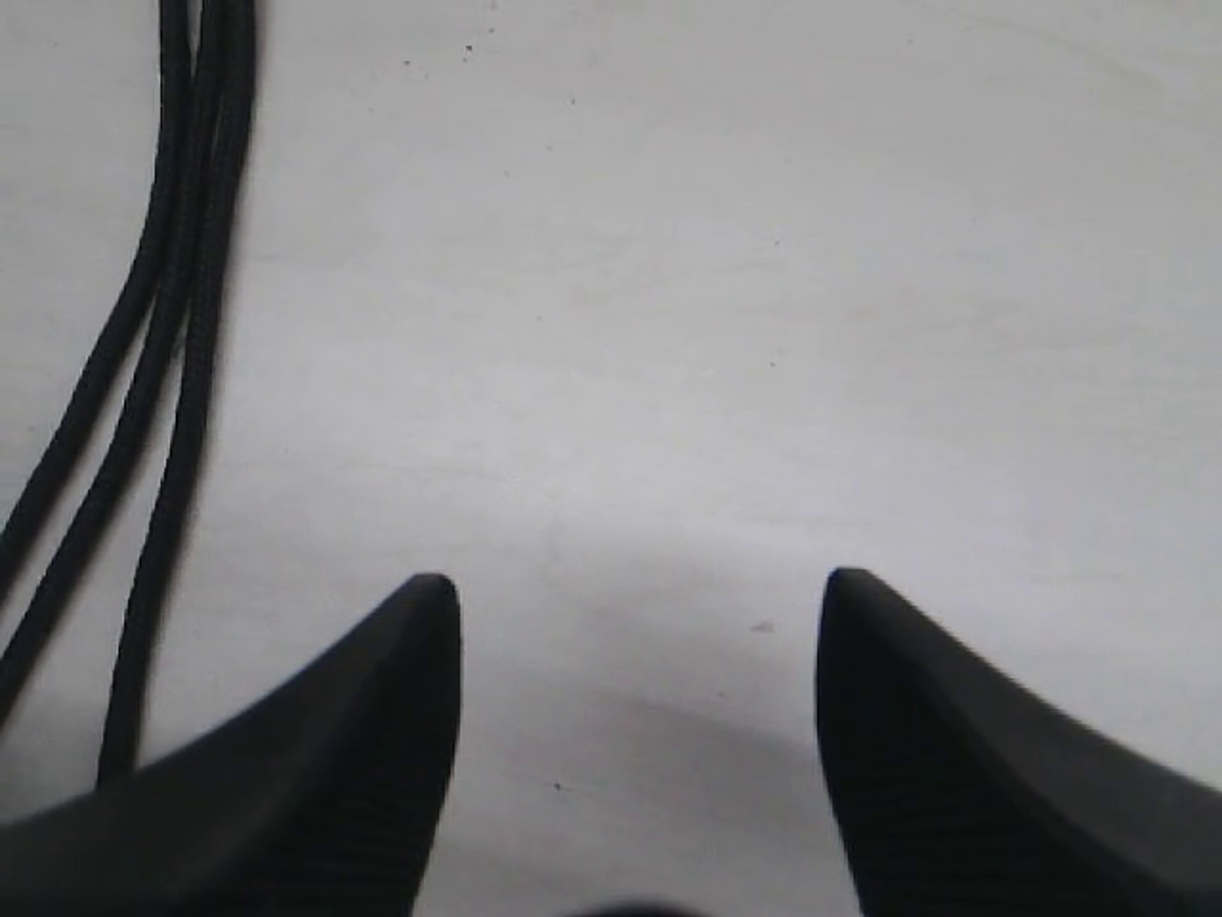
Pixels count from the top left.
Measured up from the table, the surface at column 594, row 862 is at zero centimetres.
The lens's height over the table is twenty-two centimetres.
